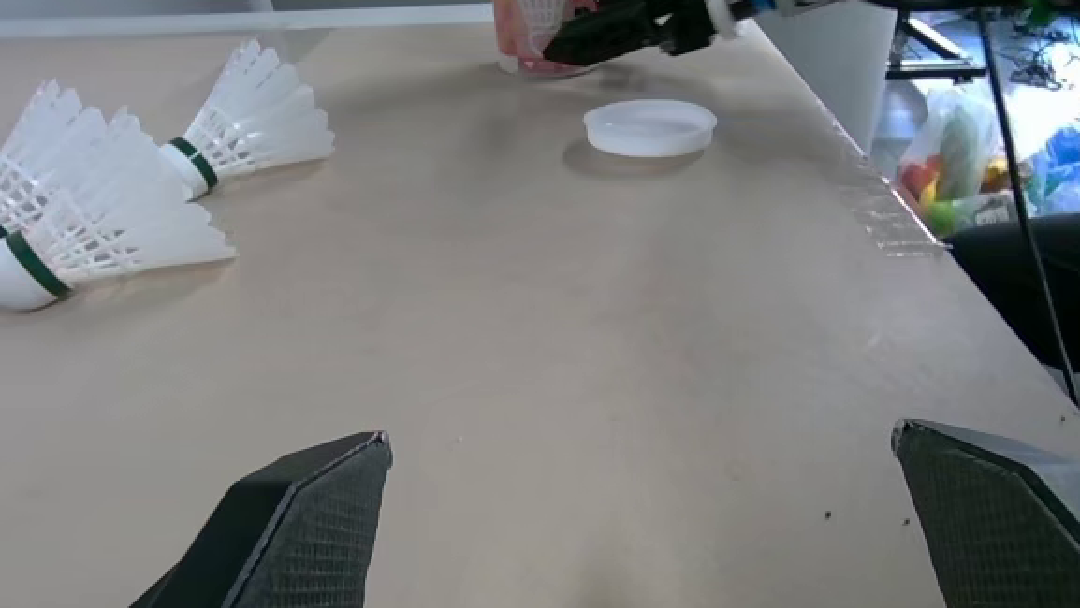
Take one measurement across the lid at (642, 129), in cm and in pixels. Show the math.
Physical size ~ 6.3 cm
Edge pixels: (588, 129), (712, 129)
Size in pixels = 712 - 588 = 124 px
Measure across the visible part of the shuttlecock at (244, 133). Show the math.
Physical size ~ 5.0 cm
Edge pixels: (224, 69), (256, 170)
Size in pixels = sqrt((256 - 224)**2 + (170 - 69)**2) = 106 px
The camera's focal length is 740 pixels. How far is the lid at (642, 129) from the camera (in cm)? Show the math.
Distance from the camera = focal length * physical size / size in pixels = 740 * 6.3 / 124 = 37.6 cm
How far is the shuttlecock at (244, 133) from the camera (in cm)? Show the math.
Distance from the camera = focal length * physical size / size in pixels = 740 * 5.0 / 106 = 34.9 cm
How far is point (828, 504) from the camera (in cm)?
17.9
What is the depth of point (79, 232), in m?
0.27
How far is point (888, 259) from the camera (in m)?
0.28
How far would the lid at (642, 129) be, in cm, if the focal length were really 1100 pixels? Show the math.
Distance from the camera = focal length * physical size / size in pixels = 1100 * 6.3 / 124 = 55.9 cm
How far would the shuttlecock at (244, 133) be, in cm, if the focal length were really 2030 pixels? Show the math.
Distance from the camera = focal length * physical size / size in pixels = 2030 * 5.0 / 106 = 95.8 cm
